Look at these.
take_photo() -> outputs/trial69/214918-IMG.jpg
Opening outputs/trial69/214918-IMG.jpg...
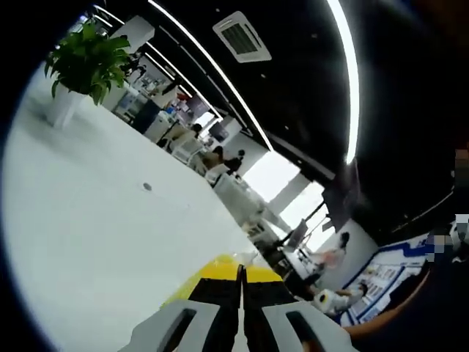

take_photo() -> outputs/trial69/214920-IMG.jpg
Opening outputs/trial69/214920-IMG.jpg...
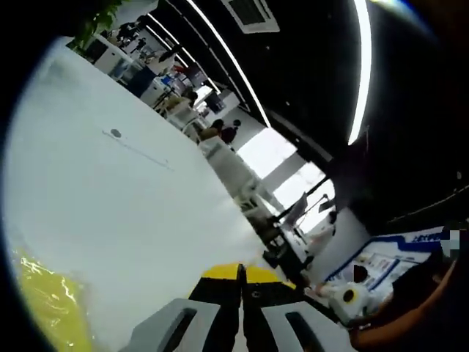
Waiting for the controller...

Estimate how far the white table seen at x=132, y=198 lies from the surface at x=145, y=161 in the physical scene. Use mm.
167 millimetres
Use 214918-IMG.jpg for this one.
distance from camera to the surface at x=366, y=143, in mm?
2000 millimetres
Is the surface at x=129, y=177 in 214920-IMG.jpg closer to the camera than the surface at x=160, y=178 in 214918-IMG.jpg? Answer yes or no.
Yes
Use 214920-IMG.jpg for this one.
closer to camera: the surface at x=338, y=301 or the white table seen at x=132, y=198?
The surface at x=338, y=301
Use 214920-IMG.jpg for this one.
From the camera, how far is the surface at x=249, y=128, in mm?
5762 millimetres
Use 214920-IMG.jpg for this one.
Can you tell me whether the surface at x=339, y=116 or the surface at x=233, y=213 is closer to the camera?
The surface at x=233, y=213
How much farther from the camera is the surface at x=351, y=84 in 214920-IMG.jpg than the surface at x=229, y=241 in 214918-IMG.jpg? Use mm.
784 millimetres
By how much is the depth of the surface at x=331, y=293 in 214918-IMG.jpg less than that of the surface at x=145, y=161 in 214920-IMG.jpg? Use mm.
90 millimetres
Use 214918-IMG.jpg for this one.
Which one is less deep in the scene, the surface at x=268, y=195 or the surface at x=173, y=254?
The surface at x=173, y=254
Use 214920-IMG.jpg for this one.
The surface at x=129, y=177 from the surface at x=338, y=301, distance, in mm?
477 millimetres
